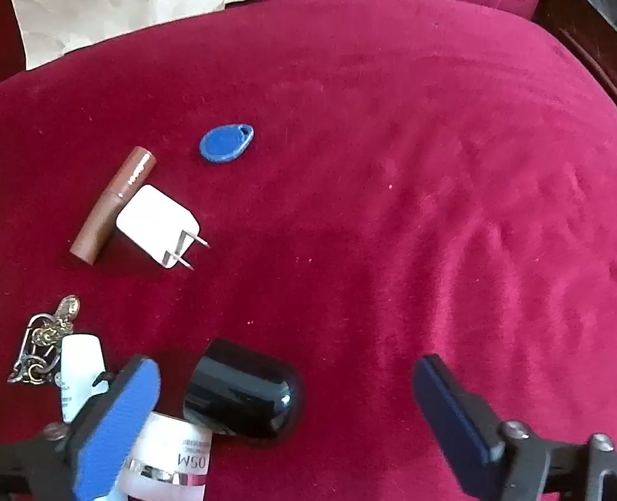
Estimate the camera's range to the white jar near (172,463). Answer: It's about 10.6 cm away.
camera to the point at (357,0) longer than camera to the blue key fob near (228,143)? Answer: yes
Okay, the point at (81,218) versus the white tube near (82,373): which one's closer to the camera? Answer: That would be the white tube near (82,373).
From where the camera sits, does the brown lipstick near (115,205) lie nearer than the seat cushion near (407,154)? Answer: yes
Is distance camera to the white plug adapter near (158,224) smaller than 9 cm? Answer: no
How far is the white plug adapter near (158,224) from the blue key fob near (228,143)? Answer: Estimated: 7.0 cm.
